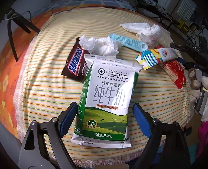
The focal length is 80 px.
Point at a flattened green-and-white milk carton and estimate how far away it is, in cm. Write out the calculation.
Position in the image: (108, 99)
Edge pixels: (79, 98), (128, 106)
Apparent size = sqrt((128 - 79)**2 + (106 - 98)**2) = 50 px
Physical size ~ 6.7 cm
Distance = focal length * physical size / apparent size = 80 * 6.7 / 50 = 10.7 cm
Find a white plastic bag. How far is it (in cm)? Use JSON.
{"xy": [145, 30], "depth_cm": 16.1}
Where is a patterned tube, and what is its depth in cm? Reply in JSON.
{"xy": [156, 57], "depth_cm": 14.6}
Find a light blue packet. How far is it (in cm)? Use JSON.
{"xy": [128, 41], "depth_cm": 17.3}
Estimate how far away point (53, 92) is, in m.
0.122
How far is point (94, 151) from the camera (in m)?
0.102
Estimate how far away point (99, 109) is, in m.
0.101
